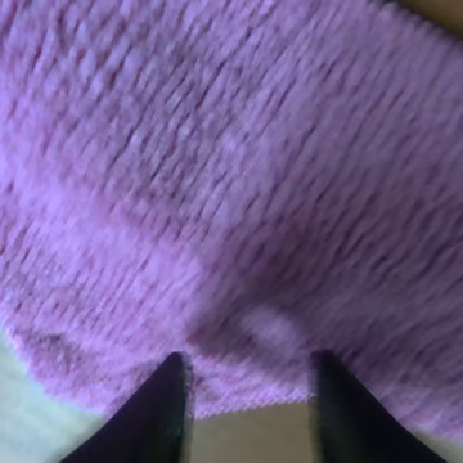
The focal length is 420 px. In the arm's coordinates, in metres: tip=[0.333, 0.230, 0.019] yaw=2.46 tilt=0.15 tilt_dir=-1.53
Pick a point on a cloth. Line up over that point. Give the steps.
Cloth: pixel (245, 184)
Spot straight below the gripper: (250, 350)
Gap right in the image ≈ -0.001 m
Gap up in the image ≈ 0.043 m
Image right, in the arm's axes = (cos(yaw), sin(yaw)) = (cos(2.46), sin(2.46)) = (-0.777, 0.630)
Image up, in the arm's axes = (-sin(yaw), cos(yaw)) = (-0.630, -0.777)
Move = gap right × image right + gap up × image up = -0.001 × (-0.777, 0.630) + 0.043 × (-0.630, -0.777) = (-0.026, -0.034) m
Goal = tip + move = (0.333, 0.230) + (-0.026, -0.034) = (0.307, 0.196) m
Length of the move = √((-0.026)² + (-0.034)²) = 0.043 m
Lined up before moving (within 0.02 m)? 0.043 ≥ 0.02, so no
